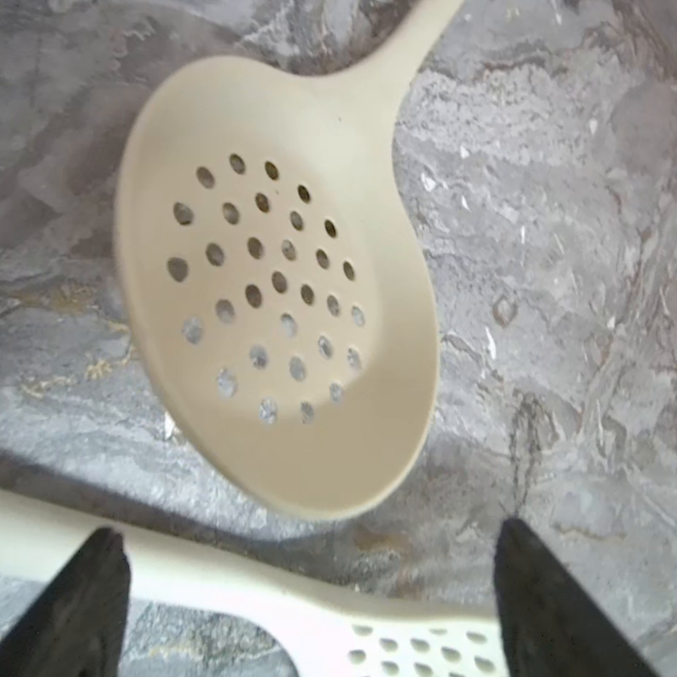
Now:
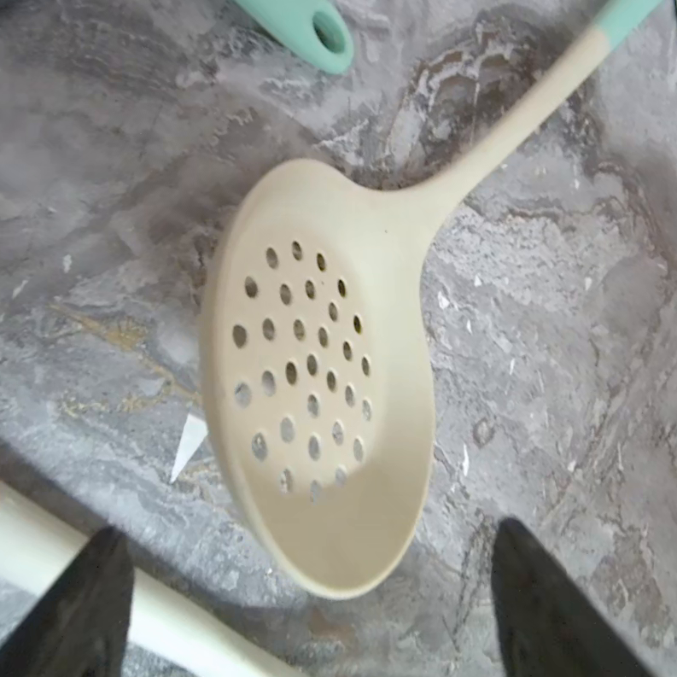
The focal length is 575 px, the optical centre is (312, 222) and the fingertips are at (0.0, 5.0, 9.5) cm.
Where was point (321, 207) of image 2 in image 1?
[255, 109]
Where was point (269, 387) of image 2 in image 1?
[227, 316]
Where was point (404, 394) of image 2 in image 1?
[397, 291]
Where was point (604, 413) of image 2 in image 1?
[638, 260]
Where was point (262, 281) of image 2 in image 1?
[197, 205]
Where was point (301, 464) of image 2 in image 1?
[284, 389]
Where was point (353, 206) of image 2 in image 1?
[294, 99]
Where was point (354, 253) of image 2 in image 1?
[310, 153]
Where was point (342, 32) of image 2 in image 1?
out of view
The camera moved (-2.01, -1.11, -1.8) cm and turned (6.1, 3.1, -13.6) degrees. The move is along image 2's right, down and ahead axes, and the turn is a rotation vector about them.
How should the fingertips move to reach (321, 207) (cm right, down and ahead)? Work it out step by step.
In image 1: (255, 109)
Lens distortion: small
Corrected for the turn = (255, 109) rotated by (-6.1, -3.1, 13.6) degrees = (246, 157)
Parallax in x = 246 - 321 = -75 px
Pixels from centre = 246 - 312 = -66 px
Depth = (focal length * move right - pixels from centre * move ahead) / parallax = (575 * (-2.01) - (-66) * (-1.8)) / (-75) = (-1155.75 - 118.8) / (-75) = -1274.55 / (-75) = 17.0 cm
Right of the camera = (x - centre x) * depth / focal length = (321 - 312) * 17.0 / 575 = 0.3 cm
Down from the camera = (y - centre y) * depth / focal length = (207 - 222) * 17.0 / 575 = -0.4 cm
Offset = (right, down, depth) - fingertips = (0.3, -0.4, 17.0) - (0.0, 5.0, 9.5) = (0.3, -5.4, 7.5) cm
Would closing now pinch that exact spot? no
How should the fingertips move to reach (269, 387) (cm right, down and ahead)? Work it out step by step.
In image 1: (227, 316)
Lens distortion: small
Corrected for the turn = (227, 316) rotated by (-6.1, -3.1, 13.6) degrees = (165, 354)
Parallax in x = 165 - 269 = -104 px
Pixels from centre = 165 - 312 = -147 px
Depth = (focal length * move right - pixels from centre * move ahead) / parallax = (575 * (-2.01) - (-147) * (-1.8)) / (-104) = (-1155.75 - 264.6) / (-104) = -1420.35 / (-104) = 13.7 cm
Right of the camera ≈ -1.0 cm
Down from the camera ≈ 3.7 cm
Offset = (right, down, depth) - fingertips = (-1.0, 3.7, 13.7) - (0.0, 5.0, 9.5) = (-1.0, -1.3, 4.2) cm
Would closing now pinch that exact spot? no
